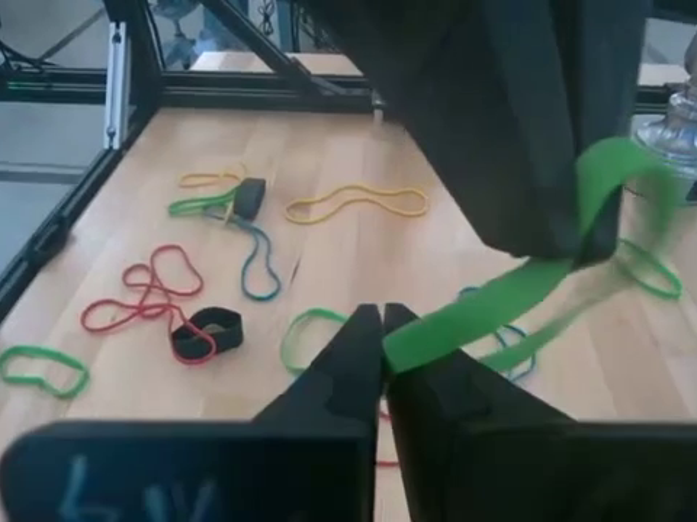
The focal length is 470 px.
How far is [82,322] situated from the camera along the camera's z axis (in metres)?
0.370

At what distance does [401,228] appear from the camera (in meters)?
0.457

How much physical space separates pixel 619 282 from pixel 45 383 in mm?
457

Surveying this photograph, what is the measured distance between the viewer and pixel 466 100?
0.215ft

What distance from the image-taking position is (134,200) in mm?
483

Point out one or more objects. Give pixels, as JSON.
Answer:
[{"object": "green rubber band", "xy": [507, 296]}]

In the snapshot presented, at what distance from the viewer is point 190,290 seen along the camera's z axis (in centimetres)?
39.7

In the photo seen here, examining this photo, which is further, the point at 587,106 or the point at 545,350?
the point at 545,350

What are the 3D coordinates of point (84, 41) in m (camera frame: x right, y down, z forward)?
(-1.766, -1.474, 3.074)

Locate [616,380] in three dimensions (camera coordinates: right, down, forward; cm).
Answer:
(19.1, 8.6, 34.3)

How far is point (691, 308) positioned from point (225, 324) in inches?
14.70

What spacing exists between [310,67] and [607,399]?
1.951 feet

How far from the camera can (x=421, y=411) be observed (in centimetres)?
7.6

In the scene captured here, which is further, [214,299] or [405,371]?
[214,299]

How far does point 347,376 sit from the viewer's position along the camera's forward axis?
7.3cm

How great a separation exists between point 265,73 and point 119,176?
0.832 feet

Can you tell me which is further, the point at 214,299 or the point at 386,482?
the point at 214,299

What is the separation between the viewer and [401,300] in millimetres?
393
